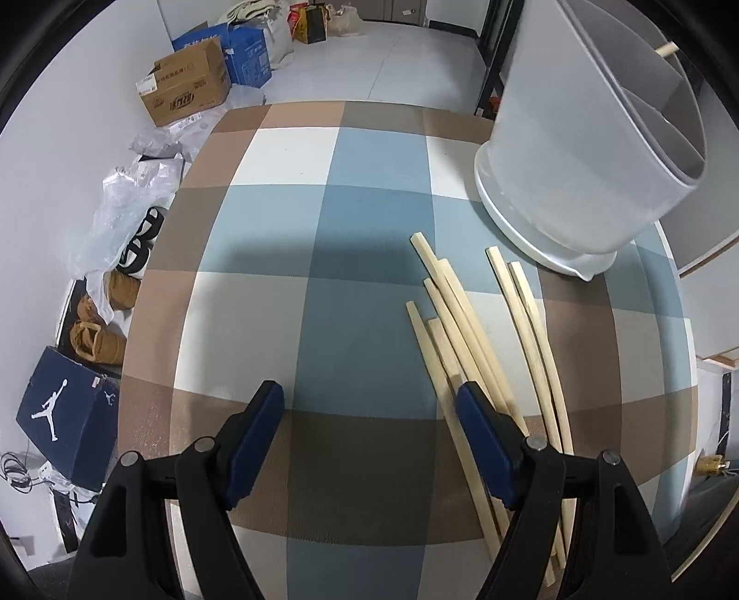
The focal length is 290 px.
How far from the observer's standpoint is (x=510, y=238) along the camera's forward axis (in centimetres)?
14.2

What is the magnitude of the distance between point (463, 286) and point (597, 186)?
8.2 cm

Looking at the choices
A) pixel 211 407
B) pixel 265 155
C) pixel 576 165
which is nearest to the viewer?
pixel 576 165

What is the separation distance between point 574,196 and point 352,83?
3.784ft

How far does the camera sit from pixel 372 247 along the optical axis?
0.143 m

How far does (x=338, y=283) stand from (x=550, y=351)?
11.5 cm

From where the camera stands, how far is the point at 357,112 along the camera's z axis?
18.7cm

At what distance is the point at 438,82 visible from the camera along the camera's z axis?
93.1 cm

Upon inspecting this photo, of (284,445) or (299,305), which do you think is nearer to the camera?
(284,445)

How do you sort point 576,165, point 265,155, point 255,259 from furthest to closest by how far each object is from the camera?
1. point 265,155
2. point 255,259
3. point 576,165

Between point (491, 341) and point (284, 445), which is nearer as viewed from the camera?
point (284, 445)

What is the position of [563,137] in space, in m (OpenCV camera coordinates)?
(0.076, -0.065, 0.079)

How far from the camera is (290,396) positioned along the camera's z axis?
0.375 feet

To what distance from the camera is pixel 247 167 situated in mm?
161

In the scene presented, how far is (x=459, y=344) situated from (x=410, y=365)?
0.082 ft

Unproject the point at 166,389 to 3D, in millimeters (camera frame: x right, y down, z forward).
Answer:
(-100, 43, 109)

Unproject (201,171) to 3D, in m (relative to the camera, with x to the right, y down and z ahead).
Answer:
(-0.117, -0.092, 0.161)

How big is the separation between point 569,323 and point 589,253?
0.042 meters

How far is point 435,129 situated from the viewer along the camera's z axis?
0.604ft

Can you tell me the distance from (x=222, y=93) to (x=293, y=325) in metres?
0.941

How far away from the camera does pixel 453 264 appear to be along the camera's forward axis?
0.141 meters

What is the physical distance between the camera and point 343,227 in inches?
5.76

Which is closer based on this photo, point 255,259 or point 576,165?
point 576,165
